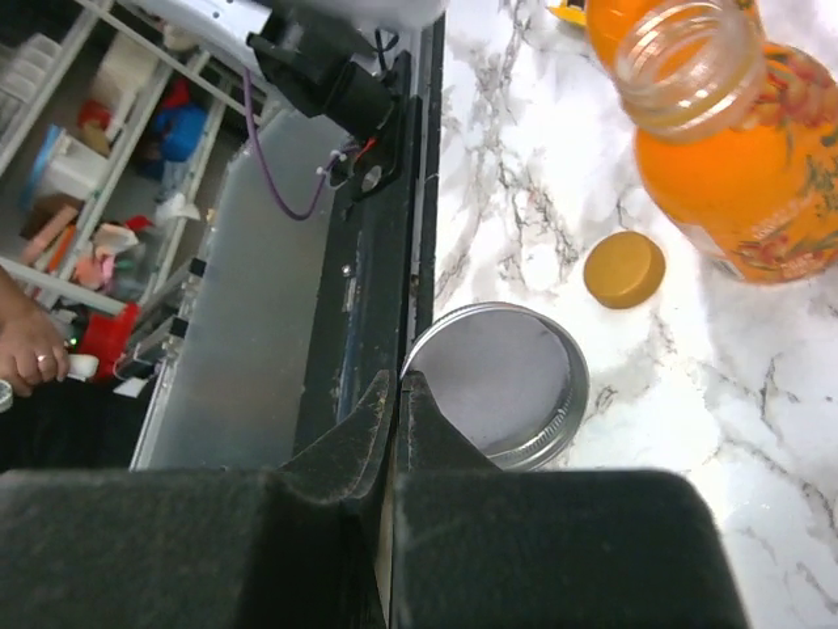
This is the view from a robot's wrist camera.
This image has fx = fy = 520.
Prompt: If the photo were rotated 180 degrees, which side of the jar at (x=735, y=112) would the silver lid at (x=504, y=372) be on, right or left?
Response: Right

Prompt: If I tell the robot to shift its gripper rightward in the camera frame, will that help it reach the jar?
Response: Yes

